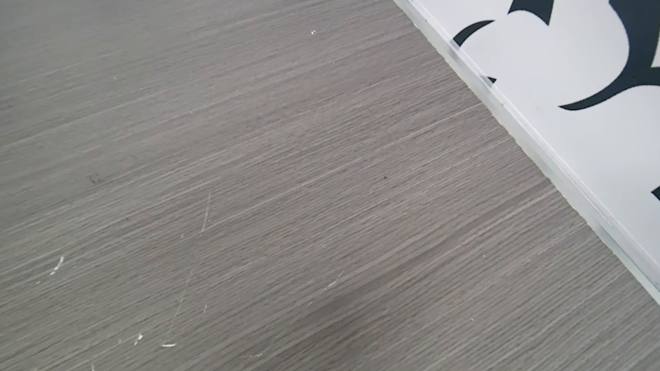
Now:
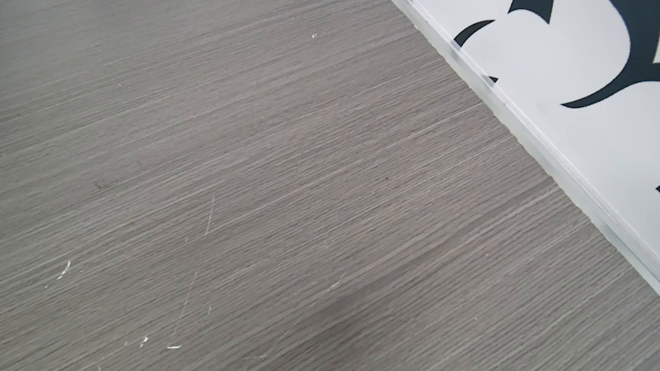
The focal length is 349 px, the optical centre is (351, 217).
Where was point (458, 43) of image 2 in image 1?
[457, 42]
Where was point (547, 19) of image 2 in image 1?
[546, 21]
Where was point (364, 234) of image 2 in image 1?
[362, 233]
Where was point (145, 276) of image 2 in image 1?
[139, 272]
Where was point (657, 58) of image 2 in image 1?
[655, 62]
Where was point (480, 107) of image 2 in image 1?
[478, 108]
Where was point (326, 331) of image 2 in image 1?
[323, 331]
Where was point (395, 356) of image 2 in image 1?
[391, 356]
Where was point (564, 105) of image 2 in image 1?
[562, 107]
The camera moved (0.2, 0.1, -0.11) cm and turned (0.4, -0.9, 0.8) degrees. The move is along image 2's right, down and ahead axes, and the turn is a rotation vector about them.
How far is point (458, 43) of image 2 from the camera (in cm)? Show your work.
Same point in image 1: (457, 42)
Lens distortion: small, but non-square pixels can throw off triangulation
Depth by eye ≈ 37.2 cm
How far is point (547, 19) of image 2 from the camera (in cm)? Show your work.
Same point in image 1: (546, 21)
Lens distortion: small, but non-square pixels can throw off triangulation
Depth by eye ≈ 28.1 cm
